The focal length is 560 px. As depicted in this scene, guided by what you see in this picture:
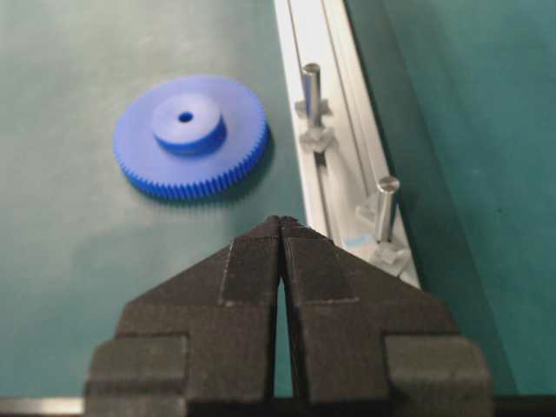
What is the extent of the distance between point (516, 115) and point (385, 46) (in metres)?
0.130

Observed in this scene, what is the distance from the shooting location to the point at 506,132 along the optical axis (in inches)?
16.68

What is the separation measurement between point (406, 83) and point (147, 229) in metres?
0.240

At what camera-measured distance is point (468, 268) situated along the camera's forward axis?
0.360 metres

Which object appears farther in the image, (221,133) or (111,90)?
(111,90)

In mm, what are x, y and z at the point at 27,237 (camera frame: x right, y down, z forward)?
(-181, 15, 413)

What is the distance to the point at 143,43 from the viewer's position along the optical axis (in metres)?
0.536

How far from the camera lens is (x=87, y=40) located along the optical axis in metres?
0.548

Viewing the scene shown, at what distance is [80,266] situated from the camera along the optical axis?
1.288 ft

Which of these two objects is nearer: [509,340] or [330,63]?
[509,340]

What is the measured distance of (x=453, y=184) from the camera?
1.313ft

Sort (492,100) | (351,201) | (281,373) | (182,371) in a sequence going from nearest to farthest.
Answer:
(182,371)
(281,373)
(351,201)
(492,100)

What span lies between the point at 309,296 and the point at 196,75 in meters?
0.409

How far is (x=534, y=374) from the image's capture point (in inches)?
12.47

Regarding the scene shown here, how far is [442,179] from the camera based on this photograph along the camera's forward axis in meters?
0.404

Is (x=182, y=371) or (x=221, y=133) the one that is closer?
(x=182, y=371)

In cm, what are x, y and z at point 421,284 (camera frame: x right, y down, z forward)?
(9.3, 4.3, 35.6)

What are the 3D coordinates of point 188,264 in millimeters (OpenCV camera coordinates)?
(-58, 33, 384)

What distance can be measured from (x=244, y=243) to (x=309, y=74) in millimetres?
264

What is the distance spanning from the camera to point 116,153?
0.430 meters

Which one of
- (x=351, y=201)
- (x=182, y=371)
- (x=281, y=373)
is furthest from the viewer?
(x=351, y=201)

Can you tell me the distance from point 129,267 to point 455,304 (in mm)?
215

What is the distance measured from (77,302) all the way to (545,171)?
1.101 feet
